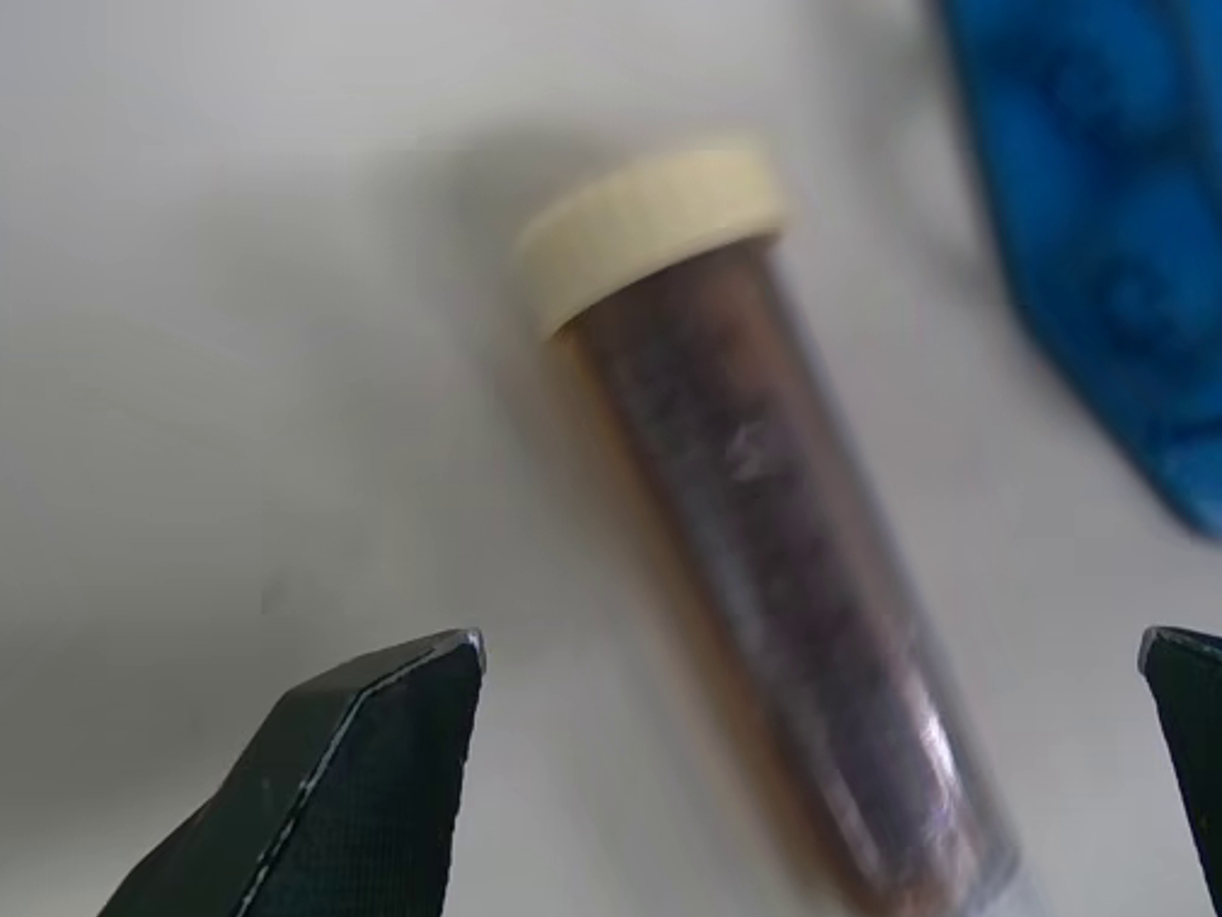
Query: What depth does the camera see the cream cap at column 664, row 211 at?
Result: approximately 4.6 in
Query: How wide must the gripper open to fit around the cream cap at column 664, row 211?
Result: approximately 0.5 in
